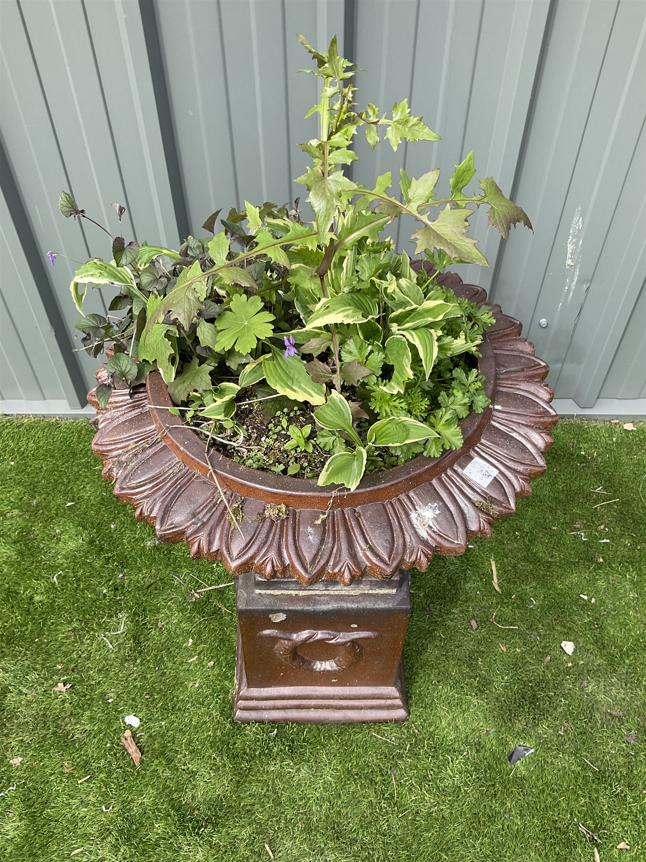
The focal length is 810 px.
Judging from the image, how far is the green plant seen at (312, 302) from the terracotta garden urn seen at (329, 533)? My estimate is 28.5 centimeters.
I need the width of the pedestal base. Maybe 23.6 centimeters.
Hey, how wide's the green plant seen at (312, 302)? Roughly 53.3 centimeters.
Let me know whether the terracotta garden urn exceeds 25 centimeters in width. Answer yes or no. yes
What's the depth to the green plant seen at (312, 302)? About 98.5 centimeters.
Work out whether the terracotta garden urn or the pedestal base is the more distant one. The pedestal base, by depth.
